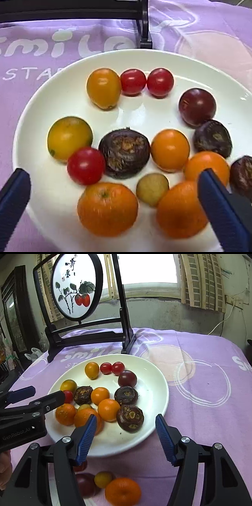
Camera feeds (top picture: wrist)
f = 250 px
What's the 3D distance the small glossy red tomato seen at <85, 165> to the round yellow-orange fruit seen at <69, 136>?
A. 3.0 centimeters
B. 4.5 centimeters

A

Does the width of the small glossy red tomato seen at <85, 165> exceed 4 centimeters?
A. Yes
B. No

B

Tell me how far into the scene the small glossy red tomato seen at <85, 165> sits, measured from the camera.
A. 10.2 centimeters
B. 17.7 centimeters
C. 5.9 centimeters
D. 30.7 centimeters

B

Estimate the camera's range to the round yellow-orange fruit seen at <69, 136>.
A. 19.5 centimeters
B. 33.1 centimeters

A

